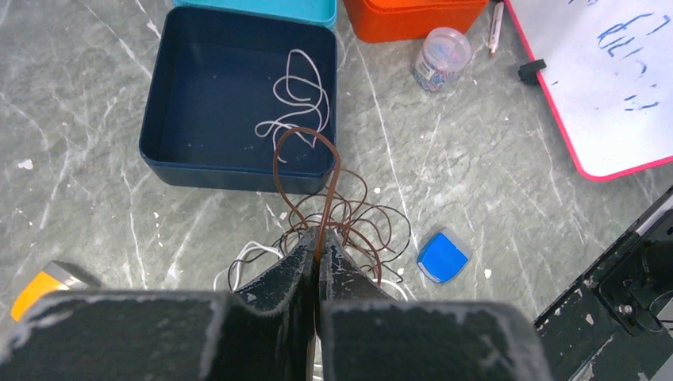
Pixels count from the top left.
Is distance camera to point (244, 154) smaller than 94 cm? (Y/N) Y.
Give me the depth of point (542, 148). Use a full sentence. From the look of it, point (542, 148) is 47 cm from the camera.
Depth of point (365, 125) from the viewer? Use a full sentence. The depth of point (365, 125) is 42 cm.
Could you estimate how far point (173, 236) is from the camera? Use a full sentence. The z-distance from the camera to point (173, 236) is 34 cm.
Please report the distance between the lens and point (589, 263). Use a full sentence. The camera is separated from point (589, 263) by 42 cm.
